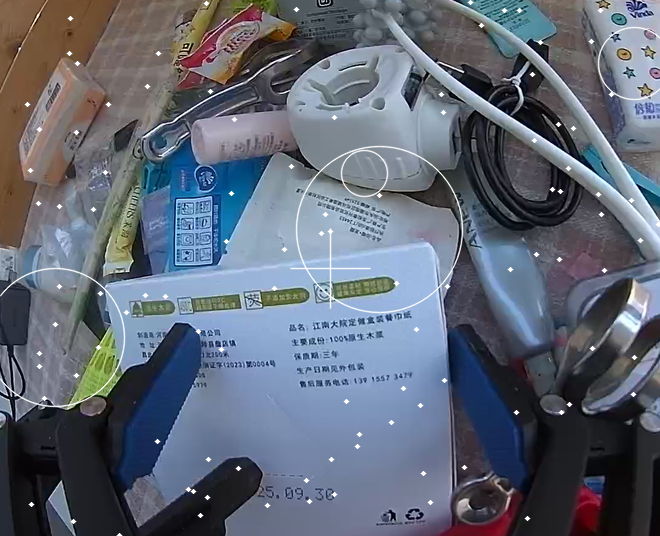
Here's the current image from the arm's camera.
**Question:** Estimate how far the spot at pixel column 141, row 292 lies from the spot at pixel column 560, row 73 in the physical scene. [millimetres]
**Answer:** 208 millimeters.

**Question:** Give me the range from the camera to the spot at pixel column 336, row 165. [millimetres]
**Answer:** 148 millimeters.

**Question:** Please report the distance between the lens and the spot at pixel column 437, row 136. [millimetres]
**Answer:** 131 millimeters.

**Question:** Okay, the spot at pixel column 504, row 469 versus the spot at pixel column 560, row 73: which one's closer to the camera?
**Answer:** The spot at pixel column 504, row 469.

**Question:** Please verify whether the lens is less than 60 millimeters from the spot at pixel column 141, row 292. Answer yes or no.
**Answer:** No.

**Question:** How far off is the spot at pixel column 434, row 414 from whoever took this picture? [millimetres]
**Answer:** 111 millimeters.

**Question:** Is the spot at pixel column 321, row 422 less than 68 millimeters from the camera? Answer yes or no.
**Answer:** No.

